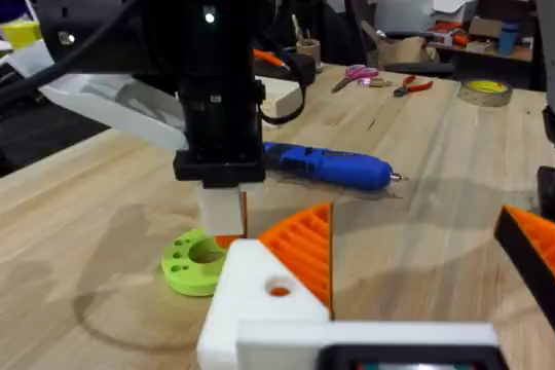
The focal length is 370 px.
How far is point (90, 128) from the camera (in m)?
2.629
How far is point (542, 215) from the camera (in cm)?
46.5
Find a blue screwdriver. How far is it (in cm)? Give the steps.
Pixel: (353, 170)
Opposite edges: (330, 182), (335, 151)
Size in the image = sqrt((335 - 330)^2 + (182 - 151)^2) = 31 px
Real size: about 4.3 cm
Depth = focal length * real size / size in the image = 370 * 4.3 / 31 = 51.3 cm
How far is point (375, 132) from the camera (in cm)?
66.8
